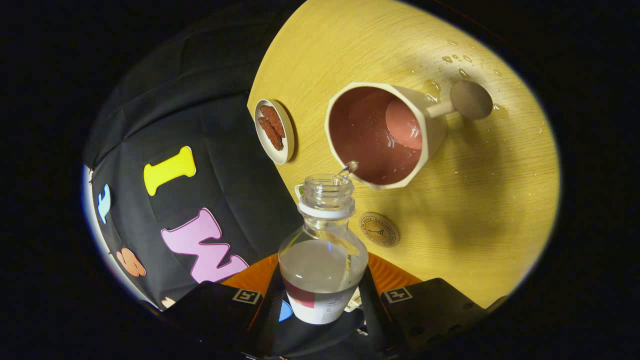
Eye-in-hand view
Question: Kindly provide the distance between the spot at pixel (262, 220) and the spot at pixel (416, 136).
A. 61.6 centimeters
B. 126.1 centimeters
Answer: A

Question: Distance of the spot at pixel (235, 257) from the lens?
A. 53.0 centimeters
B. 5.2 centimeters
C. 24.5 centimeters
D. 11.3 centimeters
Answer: A

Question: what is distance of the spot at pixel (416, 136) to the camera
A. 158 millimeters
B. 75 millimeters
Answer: A

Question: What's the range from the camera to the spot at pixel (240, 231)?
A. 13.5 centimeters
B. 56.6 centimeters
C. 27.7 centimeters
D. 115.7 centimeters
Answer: B

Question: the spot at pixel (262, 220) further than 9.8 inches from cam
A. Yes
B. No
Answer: A

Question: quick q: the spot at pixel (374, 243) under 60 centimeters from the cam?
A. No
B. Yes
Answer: B

